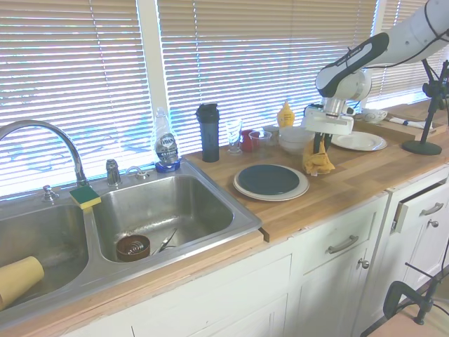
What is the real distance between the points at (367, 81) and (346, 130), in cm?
21.6
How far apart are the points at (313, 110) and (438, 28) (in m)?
0.416
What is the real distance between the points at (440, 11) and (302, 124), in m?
0.479
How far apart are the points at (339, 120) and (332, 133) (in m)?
0.051
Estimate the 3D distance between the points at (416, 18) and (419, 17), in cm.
0.9
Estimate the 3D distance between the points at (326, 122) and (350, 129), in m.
0.104
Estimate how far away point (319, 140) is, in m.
1.037
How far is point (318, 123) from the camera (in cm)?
100.5
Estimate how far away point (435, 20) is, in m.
0.614
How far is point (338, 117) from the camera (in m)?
1.013
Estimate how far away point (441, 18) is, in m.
0.604
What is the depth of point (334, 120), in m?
1.017
